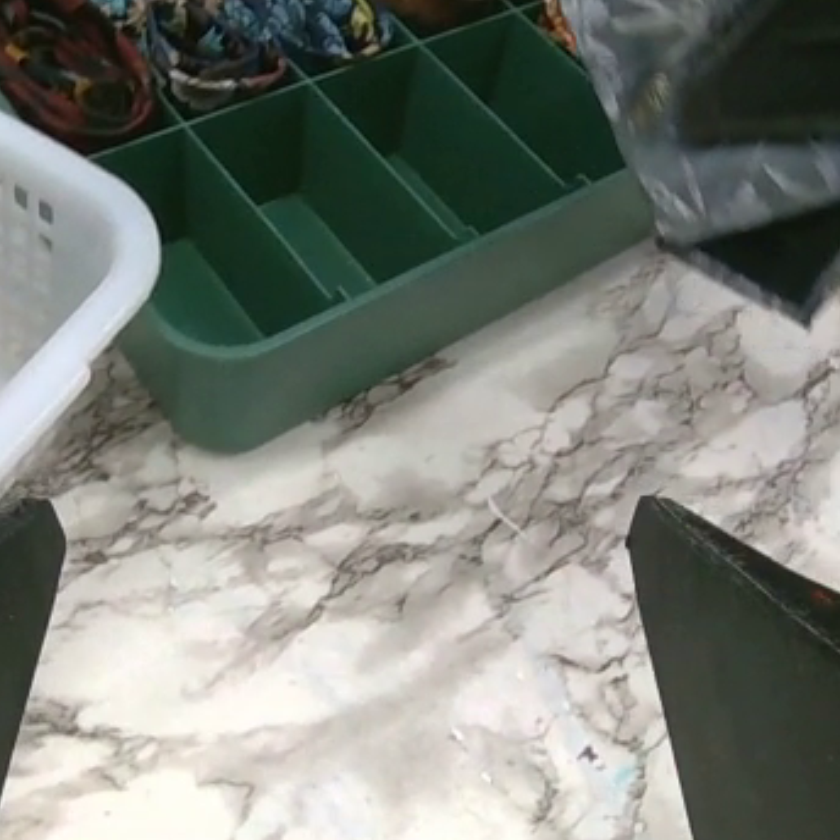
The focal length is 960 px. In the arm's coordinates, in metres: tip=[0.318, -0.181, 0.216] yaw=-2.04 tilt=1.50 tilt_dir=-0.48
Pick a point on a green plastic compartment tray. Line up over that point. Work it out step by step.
Green plastic compartment tray: at (367, 211)
Spot straight below the gripper: (268, 815)
Gap right in the image ≈ 0.021 m
Gap up in the image ≈ 0.233 m
Image right, in the arm's axes = (cos(yaw), sin(yaw)) = (cos(-2.04), sin(-2.04)) = (-0.452, -0.892)
Image up, in the arm's axes = (-sin(yaw), cos(yaw)) = (0.892, -0.452)
Move = gap right × image right + gap up × image up = 0.021 × (-0.452, -0.892) + 0.233 × (0.892, -0.452) = (0.198, -0.124) m
New position = tip + move = (0.318, -0.181) + (0.198, -0.124) = (0.516, -0.305) m
Distance to move = √(0.198² + (-0.124)²) = 0.234 m
Lined up before the move (within 0.02 m)? 0.234 ≥ 0.02, so no
